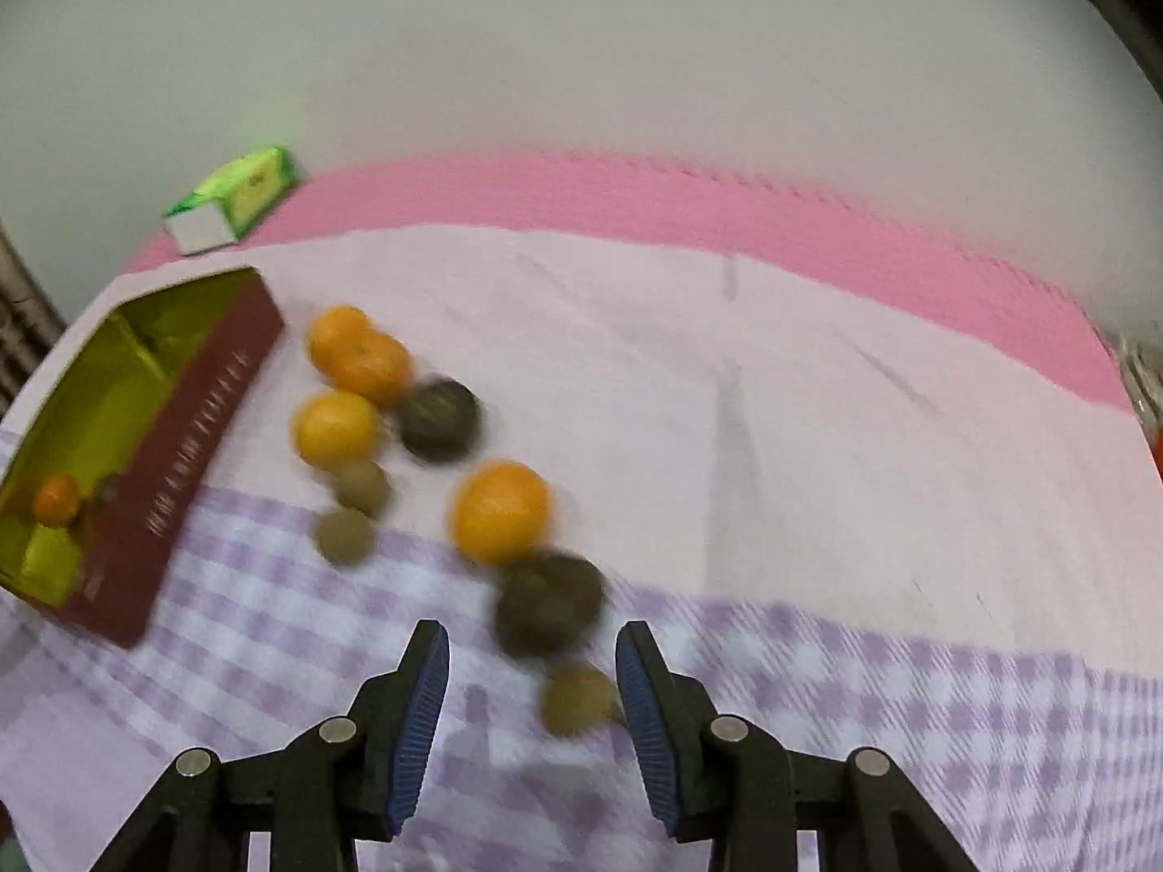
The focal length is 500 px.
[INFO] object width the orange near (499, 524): 3.4 cm
